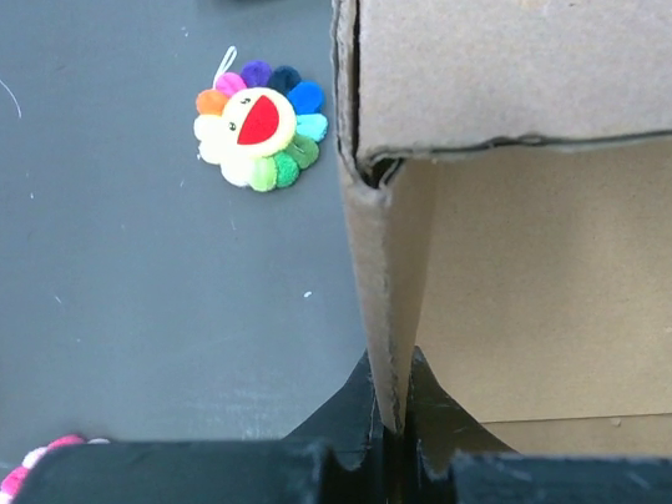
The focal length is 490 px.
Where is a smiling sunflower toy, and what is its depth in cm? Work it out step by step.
Location: (259, 126)
Edges: (195, 103), (318, 145)
Size in the image = sqrt((318 - 195)^2 + (145 - 103)^2) = 130 px
Physical size: about 7.0 cm
Depth = focal length * physical size / size in the image = 490 * 7.0 / 130 = 26.4 cm
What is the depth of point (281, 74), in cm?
26.4
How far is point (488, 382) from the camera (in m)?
0.200
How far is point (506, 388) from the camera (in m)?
0.204
